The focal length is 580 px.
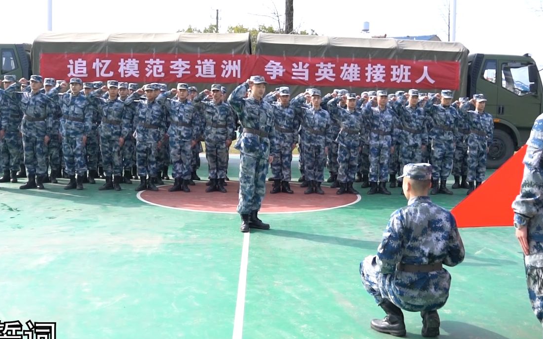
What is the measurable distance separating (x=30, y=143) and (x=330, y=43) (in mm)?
6543

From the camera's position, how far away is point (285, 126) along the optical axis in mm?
10135

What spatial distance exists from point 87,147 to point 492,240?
715cm

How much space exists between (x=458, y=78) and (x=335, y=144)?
12.8 feet

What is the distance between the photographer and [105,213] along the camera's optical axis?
7901 mm

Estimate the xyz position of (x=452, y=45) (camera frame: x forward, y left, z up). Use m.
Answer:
(13.02, -4.05, 2.78)

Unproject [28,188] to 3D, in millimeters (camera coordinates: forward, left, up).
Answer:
(9874, 4207, -324)

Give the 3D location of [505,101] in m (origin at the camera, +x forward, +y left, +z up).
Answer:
(13.31, -5.35, 1.56)

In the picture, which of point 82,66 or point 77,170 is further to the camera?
point 82,66

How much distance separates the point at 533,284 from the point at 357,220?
182 inches

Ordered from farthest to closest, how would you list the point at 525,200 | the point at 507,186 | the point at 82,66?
the point at 82,66 > the point at 507,186 > the point at 525,200

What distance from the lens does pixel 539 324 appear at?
420cm

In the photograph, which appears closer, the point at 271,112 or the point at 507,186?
the point at 507,186

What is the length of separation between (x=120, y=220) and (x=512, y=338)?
5072 mm

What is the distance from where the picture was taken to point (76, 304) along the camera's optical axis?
4346 mm

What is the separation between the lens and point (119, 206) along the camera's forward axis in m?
8.42

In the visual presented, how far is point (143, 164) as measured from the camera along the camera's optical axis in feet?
32.9

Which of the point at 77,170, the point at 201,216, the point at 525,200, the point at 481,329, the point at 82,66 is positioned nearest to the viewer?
the point at 525,200

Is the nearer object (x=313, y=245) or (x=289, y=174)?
(x=313, y=245)

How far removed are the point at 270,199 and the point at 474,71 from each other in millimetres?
6541

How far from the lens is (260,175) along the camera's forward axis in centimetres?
699

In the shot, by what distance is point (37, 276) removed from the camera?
5002mm

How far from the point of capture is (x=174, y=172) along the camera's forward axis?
10.0 metres
